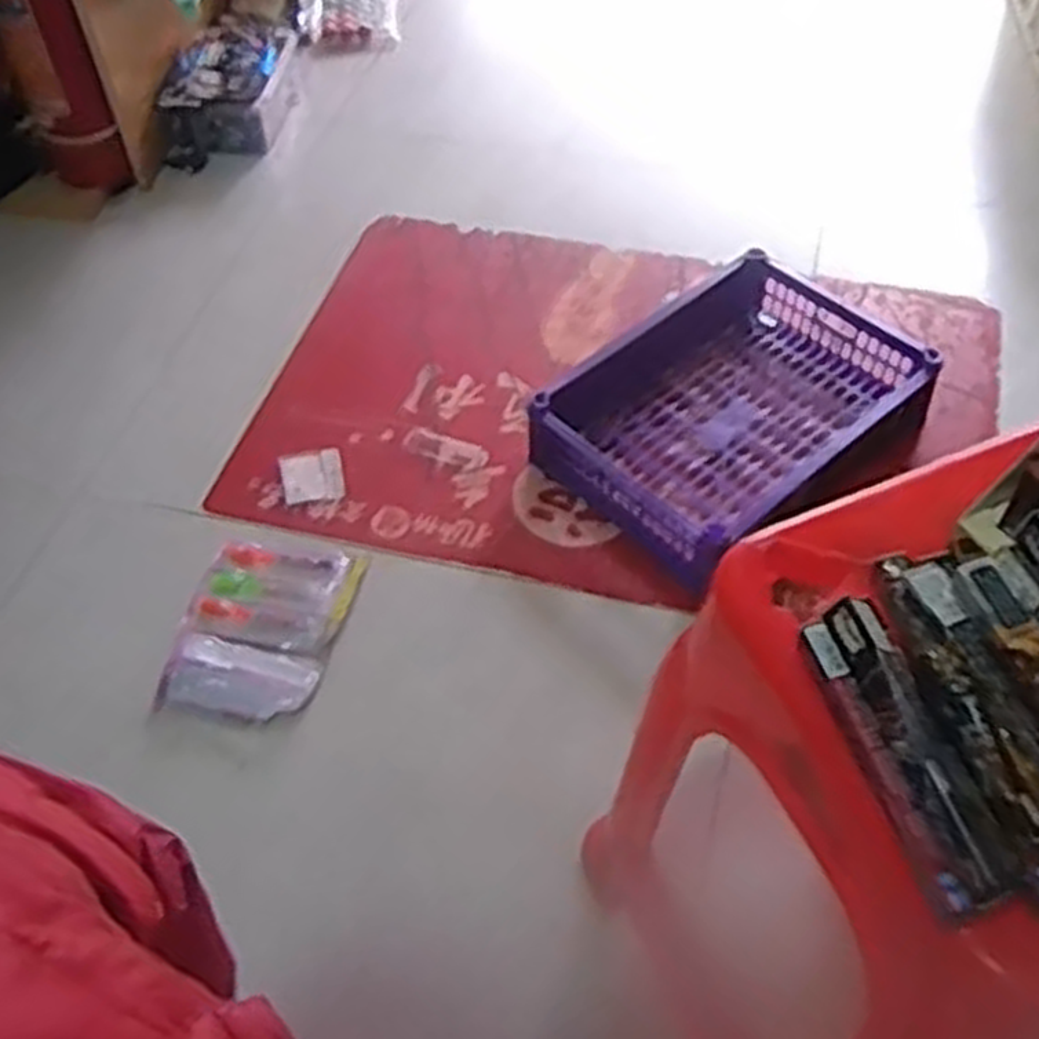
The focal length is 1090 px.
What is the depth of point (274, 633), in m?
1.162
